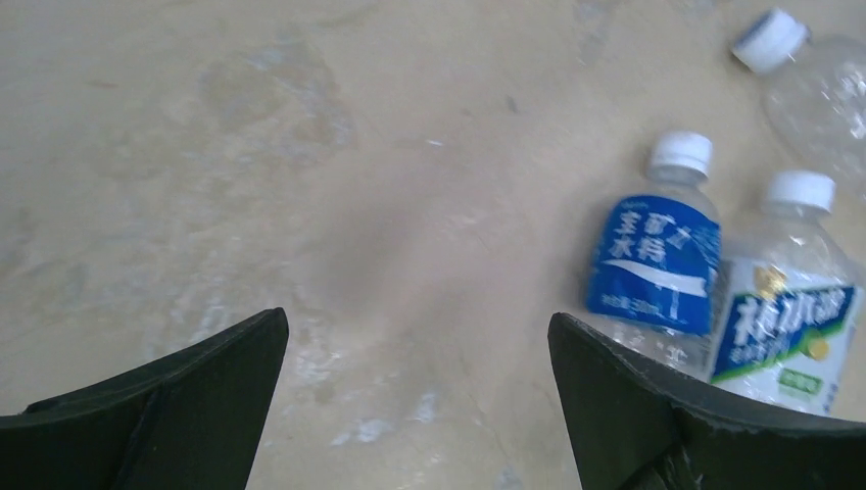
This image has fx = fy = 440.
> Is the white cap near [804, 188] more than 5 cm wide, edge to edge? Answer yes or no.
No.
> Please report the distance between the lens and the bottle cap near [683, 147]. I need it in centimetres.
The camera is 24.8 cm from the bottle cap near [683, 147].
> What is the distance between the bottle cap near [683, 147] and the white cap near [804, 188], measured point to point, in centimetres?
I get 6.8 cm.
